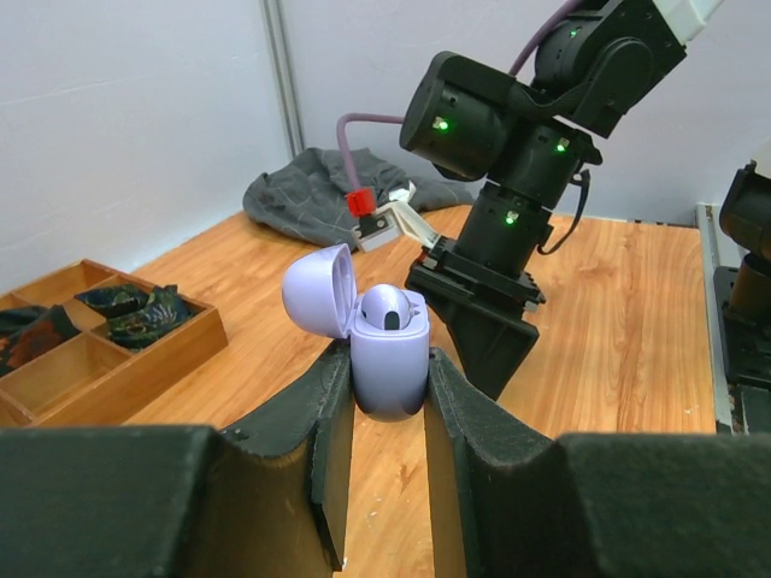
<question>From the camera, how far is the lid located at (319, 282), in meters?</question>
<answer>0.113 meters</answer>
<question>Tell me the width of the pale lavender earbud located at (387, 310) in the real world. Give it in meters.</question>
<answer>0.013 meters</answer>
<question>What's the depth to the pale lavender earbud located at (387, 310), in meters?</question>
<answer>0.116 meters</answer>
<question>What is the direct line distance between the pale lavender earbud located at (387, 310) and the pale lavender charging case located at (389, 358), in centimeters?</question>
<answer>1.2 centimeters</answer>
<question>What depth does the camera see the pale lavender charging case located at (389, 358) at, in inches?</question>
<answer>4.4 inches</answer>
